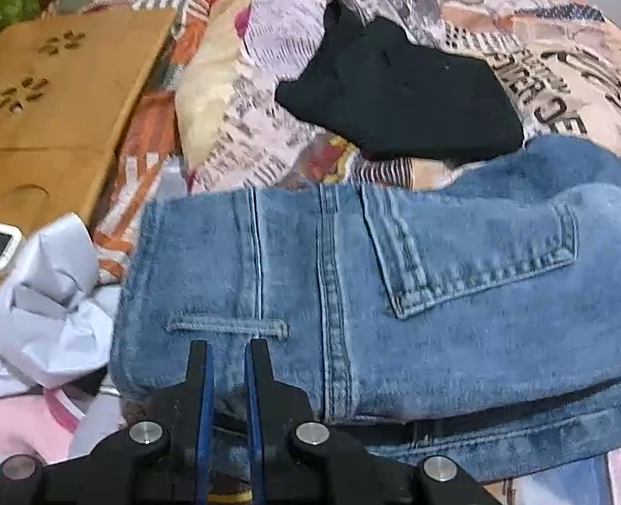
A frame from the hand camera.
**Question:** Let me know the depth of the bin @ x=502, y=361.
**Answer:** No bin in view, so I can't say.

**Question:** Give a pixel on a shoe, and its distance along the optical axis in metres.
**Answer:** I'd need a view that shows the shoe, and this one doesn't.

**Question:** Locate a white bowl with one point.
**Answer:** I can't tell, because I don't see any white bowl.

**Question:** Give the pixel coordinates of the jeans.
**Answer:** x=430, y=287

